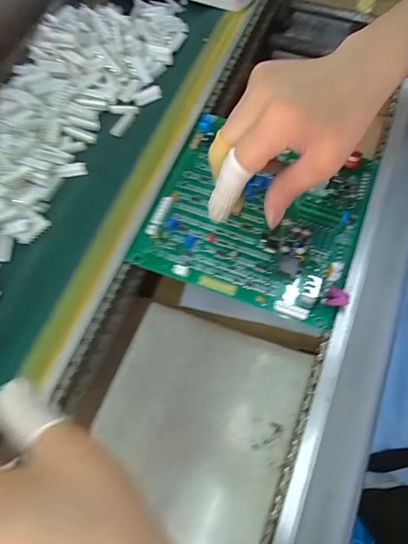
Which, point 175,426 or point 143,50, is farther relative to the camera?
point 143,50

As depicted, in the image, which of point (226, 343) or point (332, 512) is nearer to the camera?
point (332, 512)

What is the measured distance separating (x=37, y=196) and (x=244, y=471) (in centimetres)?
32.7

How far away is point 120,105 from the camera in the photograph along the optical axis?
1.262ft

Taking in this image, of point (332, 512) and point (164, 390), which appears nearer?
point (332, 512)

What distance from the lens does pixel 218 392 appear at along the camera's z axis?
1.216ft

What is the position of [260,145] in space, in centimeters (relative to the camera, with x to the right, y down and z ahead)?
(3.5, -7.3, 20.3)

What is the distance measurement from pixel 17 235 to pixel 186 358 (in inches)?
7.71

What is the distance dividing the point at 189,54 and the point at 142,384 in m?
0.372

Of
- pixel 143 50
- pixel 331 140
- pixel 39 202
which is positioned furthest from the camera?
pixel 143 50

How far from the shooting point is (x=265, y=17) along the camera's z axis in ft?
1.471

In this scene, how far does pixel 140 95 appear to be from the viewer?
38.1 cm

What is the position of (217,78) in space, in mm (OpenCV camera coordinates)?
(20, -210, 391)

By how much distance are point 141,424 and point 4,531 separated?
23.8cm

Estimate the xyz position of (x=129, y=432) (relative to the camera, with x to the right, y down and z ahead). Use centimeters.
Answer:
(-6.9, 16.2, 36.4)

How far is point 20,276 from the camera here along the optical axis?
0.344m

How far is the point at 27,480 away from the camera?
152 millimetres

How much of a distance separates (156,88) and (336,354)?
31.4 centimetres

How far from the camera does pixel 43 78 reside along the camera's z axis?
0.370m

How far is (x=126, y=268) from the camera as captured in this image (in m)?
0.329

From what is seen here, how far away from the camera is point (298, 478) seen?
9.34 inches

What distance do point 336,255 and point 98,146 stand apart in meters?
0.258

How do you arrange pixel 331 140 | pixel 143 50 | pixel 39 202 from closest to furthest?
pixel 331 140, pixel 39 202, pixel 143 50
